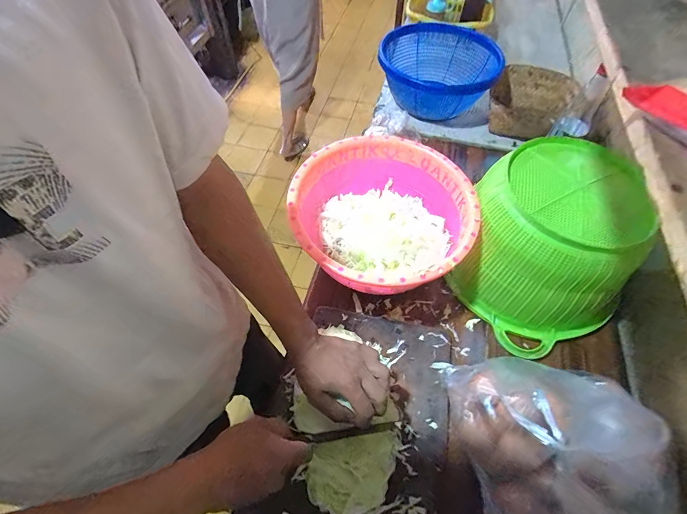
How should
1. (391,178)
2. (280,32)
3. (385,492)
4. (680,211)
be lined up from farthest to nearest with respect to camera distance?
(280,32)
(391,178)
(385,492)
(680,211)

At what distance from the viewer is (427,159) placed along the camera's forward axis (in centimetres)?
62.4

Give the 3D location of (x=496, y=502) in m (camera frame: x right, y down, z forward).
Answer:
(0.192, 0.306, 0.408)

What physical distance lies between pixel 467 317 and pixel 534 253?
178mm

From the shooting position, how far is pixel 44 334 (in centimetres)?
21.7

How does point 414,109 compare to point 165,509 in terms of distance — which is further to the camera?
point 414,109

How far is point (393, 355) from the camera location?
1.849ft

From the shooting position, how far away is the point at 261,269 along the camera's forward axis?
0.42 metres

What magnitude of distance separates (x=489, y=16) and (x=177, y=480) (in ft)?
4.50

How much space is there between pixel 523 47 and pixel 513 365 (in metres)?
1.22

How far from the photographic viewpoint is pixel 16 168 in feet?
0.59

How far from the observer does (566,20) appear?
4.016 feet

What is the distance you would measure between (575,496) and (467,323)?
10.96 inches

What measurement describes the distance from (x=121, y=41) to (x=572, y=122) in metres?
0.81

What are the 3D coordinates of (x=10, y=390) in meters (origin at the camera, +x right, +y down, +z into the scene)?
(-0.214, 0.086, 0.224)

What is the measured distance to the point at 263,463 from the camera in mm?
354

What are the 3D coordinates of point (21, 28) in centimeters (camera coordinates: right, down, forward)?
(-16.6, -11.8, 17.7)

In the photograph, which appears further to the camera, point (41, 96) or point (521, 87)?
point (521, 87)

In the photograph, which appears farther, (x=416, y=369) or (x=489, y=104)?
(x=489, y=104)

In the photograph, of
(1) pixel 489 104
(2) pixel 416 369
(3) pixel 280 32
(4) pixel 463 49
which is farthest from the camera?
(3) pixel 280 32

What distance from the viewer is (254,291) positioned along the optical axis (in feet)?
1.40

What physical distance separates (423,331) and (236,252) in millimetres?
348

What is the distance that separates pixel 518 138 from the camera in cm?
81.1
